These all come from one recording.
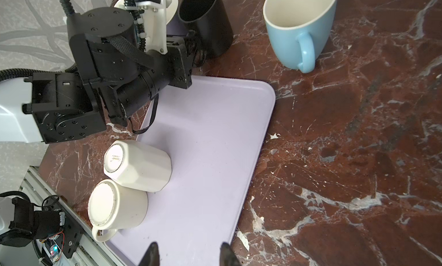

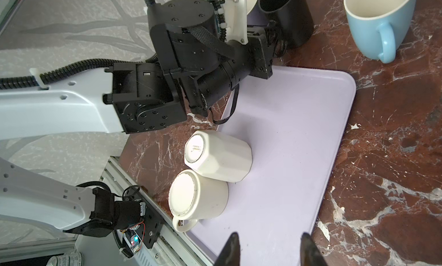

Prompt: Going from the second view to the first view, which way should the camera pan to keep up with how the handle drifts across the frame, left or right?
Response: Left.

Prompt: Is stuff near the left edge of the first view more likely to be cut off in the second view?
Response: No.

